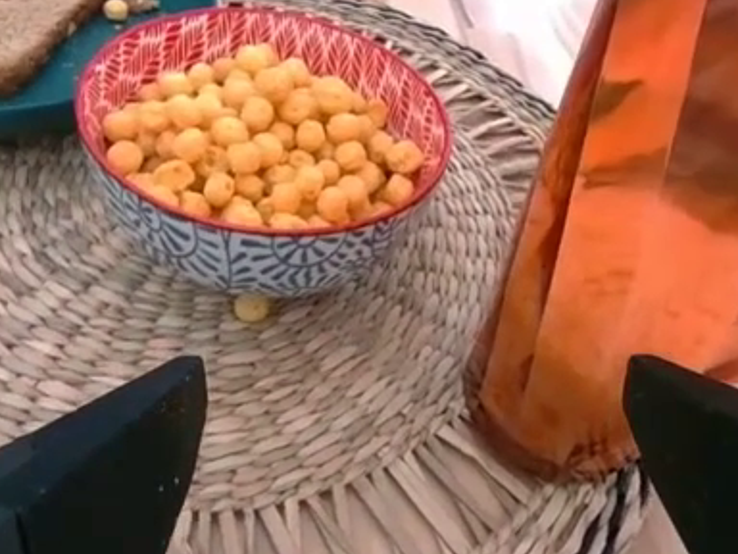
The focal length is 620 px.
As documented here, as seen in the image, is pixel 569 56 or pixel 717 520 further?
pixel 569 56

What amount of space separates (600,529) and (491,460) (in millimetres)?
39

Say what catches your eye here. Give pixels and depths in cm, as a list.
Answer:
- cup [735,191]: 11.4 cm

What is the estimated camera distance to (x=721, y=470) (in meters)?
0.083

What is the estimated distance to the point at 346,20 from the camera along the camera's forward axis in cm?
36.2

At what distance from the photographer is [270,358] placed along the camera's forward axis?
0.209m

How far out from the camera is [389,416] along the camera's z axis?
204mm

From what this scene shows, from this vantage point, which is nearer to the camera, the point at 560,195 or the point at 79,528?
the point at 79,528

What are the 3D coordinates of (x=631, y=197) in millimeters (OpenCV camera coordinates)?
(54, -17, 129)

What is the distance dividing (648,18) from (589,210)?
0.139 feet

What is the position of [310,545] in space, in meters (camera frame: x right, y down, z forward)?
(-0.017, 0.076, 0.176)

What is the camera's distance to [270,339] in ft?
0.701

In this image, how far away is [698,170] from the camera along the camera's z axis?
116mm

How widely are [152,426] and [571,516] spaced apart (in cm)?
15.7

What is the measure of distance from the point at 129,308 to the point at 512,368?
127 millimetres

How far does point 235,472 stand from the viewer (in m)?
0.183

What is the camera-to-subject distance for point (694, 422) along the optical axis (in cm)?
8.9

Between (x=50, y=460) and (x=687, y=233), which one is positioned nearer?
(x=50, y=460)
